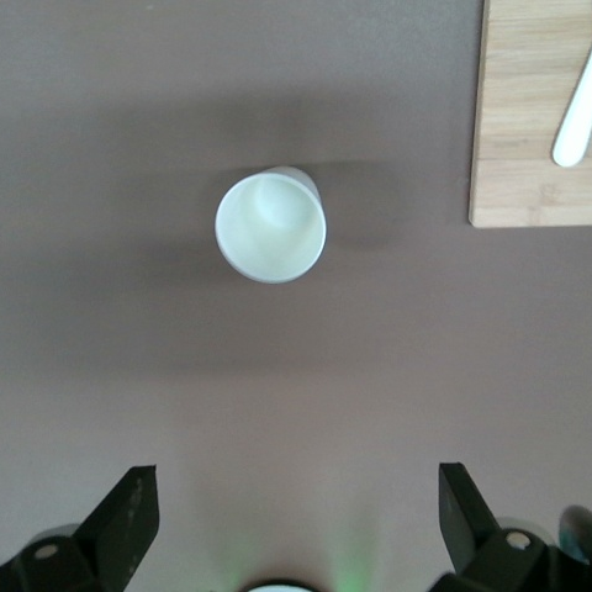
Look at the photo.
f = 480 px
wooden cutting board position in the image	[524, 148]
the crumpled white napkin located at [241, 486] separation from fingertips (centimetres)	Crumpled white napkin not visible
